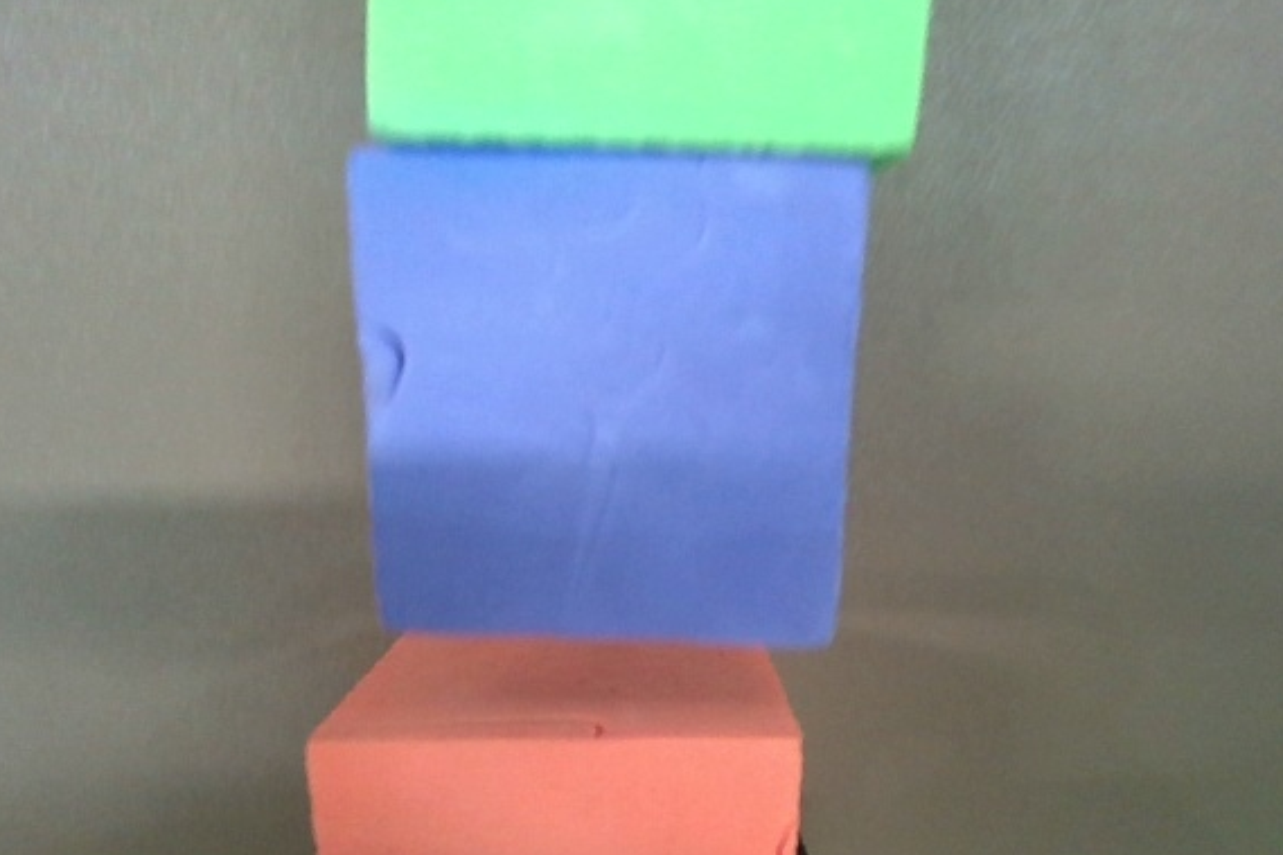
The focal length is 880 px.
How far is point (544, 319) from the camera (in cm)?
10.2
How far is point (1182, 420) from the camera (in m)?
0.157
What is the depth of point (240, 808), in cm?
17.8
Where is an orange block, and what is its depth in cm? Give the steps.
Pixel: (553, 824)
Edges: (319, 849), (794, 849)
Size in the image = 794 - 319 = 475 px
Real size: about 6.0 cm
Distance from the camera = focal length * real size / size in the image = 880 * 6.0 / 475 = 11.1 cm
